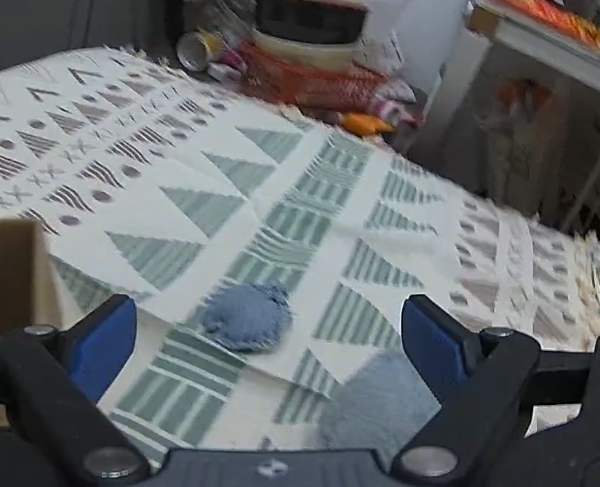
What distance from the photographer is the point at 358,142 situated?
2.181 ft

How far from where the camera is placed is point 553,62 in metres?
0.573

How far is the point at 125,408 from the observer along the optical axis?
0.960ft

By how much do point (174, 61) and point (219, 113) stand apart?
29.1 centimetres

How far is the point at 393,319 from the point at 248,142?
27.9 cm

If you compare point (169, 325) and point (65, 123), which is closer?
point (169, 325)

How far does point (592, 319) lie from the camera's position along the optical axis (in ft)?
1.614

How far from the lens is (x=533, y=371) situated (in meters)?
0.091

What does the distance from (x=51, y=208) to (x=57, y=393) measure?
384 mm

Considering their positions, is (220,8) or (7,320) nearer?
(7,320)

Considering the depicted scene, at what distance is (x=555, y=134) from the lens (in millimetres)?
864

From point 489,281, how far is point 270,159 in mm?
258

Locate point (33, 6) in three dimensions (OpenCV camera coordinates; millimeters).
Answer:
(-742, -642, 1268)

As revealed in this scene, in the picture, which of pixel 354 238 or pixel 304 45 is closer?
pixel 354 238

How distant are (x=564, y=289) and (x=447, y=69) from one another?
1.040 ft

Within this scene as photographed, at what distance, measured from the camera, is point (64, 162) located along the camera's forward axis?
1.530ft

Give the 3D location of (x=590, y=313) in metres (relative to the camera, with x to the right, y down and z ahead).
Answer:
(0.302, 0.080, 0.504)

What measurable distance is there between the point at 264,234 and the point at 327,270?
0.065 meters

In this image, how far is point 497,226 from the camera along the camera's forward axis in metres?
0.585

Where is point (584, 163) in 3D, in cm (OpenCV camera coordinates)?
(52.3, -13.2, 88.9)

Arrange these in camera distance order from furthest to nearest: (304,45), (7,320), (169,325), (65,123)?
(304,45)
(65,123)
(169,325)
(7,320)

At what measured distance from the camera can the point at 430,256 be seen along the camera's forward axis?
19.35 inches

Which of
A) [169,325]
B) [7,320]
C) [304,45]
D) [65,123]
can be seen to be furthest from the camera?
[304,45]
